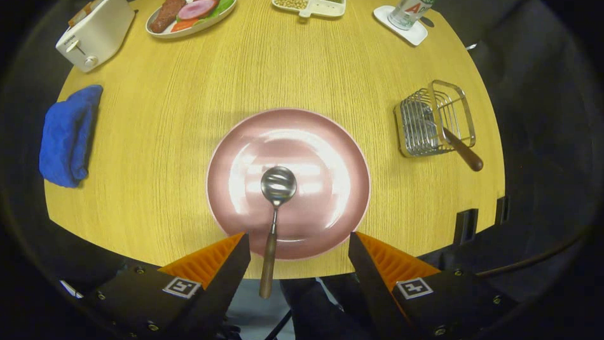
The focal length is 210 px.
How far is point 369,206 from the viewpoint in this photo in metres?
0.28

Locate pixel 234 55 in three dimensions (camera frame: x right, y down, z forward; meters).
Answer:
(-0.110, -0.209, 0.275)

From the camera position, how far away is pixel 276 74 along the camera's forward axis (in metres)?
0.28

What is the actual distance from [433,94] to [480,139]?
288 mm

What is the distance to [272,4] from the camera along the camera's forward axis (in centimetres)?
30.0

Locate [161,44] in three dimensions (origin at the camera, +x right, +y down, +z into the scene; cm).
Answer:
(-26.9, -26.6, 25.4)

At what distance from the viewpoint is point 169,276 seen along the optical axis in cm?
7.2

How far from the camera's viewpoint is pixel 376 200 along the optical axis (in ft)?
0.94

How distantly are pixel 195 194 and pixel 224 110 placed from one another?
5.36 inches

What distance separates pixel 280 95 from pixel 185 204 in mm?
218

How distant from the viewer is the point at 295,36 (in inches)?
11.73

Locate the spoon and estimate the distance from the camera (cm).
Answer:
(274,218), 24.5 cm

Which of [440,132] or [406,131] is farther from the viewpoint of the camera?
[406,131]

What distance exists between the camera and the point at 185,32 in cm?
24.5

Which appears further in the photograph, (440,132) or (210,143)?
(210,143)

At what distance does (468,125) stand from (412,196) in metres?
0.15

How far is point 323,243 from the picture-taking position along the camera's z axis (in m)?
0.25

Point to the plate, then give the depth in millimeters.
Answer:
(331, 136), 263 millimeters

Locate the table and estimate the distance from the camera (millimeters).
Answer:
[166, 110], 249 millimeters

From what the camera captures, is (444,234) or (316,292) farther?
(316,292)

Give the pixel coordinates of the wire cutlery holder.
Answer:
(433, 120)
